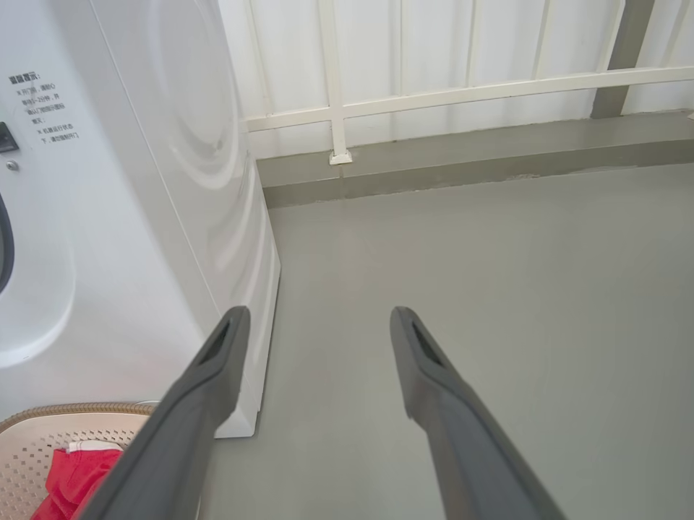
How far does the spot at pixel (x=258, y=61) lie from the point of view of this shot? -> It's roughly 115.0 cm from the lens.
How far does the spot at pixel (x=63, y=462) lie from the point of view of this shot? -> It's roughly 44.1 cm from the lens.
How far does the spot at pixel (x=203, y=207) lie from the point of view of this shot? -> It's roughly 42.1 cm from the lens.
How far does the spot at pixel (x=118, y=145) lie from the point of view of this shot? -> It's roughly 26.5 cm from the lens.
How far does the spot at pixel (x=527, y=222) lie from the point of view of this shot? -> It's roughly 98.6 cm from the lens.
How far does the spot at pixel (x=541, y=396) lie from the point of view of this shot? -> It's roughly 57.1 cm from the lens.
